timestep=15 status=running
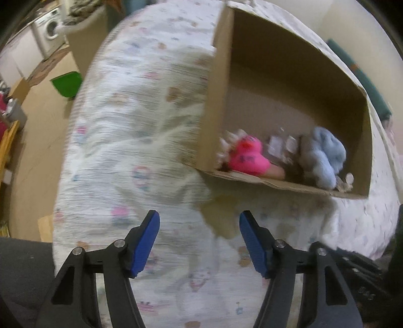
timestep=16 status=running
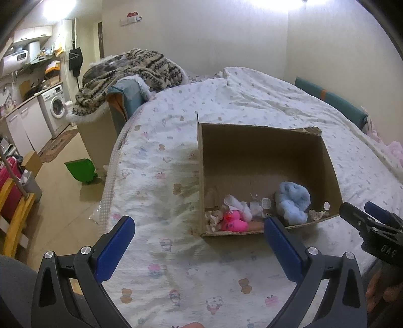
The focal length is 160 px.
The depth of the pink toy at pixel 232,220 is 24.6 cm.
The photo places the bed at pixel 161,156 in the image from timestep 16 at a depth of 40.9 cm.
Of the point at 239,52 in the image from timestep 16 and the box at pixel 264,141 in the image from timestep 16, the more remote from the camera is the point at 239,52 in the image from timestep 16.
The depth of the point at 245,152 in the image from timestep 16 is 34.0 cm.
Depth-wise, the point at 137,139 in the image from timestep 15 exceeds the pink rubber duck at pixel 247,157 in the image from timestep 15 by 3.0 cm.
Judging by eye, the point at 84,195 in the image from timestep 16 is 91.5 cm from the camera.
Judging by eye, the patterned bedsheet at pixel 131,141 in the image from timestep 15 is 17.9 cm from the camera.
